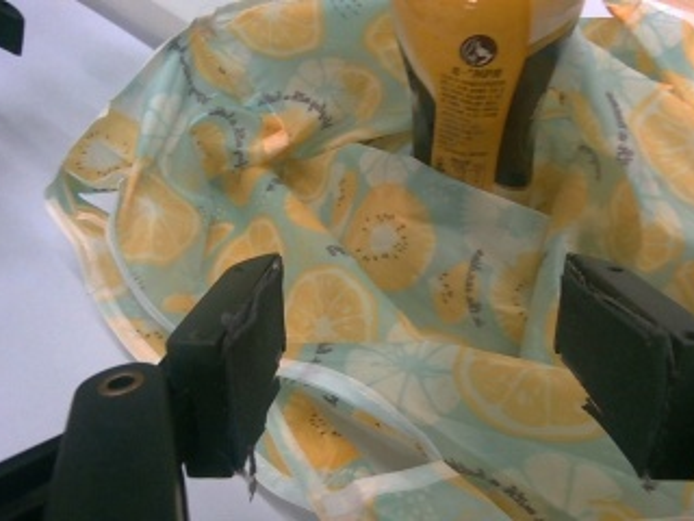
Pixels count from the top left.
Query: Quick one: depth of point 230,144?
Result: It's 0.244 m away.
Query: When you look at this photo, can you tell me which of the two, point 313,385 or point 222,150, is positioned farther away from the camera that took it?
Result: I think point 222,150.
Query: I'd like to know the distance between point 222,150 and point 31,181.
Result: About 0.143 m, straight-line.
